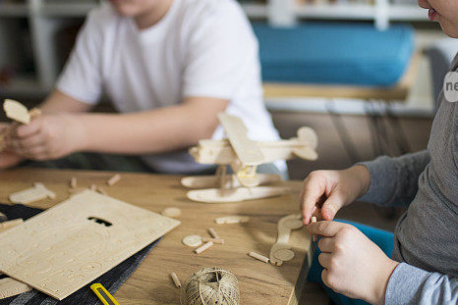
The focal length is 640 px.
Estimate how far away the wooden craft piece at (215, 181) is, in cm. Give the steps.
Edges: (180, 183), (280, 177)
Actual size ≈ 18.1 cm
Apparent size = √((280 - 180)² + (183 - 177)²) = 100 px
Depth = focal length × actual size / apparent size = 640 × 18.1 / 100 = 115.8 cm
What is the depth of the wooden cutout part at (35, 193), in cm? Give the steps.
Edges: (9, 201), (52, 190)
Actual size ≈ 7.7 cm
Apparent size = √((52 - 9)² + (201 - 190)²) = 44 px
Depth = focal length × actual size / apparent size = 640 × 7.7 / 44 = 112.0 cm
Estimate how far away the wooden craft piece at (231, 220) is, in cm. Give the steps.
Edges: (214, 221), (249, 218)
Actual size ≈ 5.6 cm
Apparent size = √((249 - 214)² + (221 - 218)²) = 35 px
Depth = focal length × actual size / apparent size = 640 × 5.6 / 35 = 102.4 cm
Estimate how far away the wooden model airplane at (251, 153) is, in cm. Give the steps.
Edges: (190, 153), (318, 154)
Actual size ≈ 22.0 cm
Apparent size = √((318 - 190)² + (154 - 153)²) = 128 px
Depth = focal length × actual size / apparent size = 640 × 22.0 / 128 = 110.0 cm
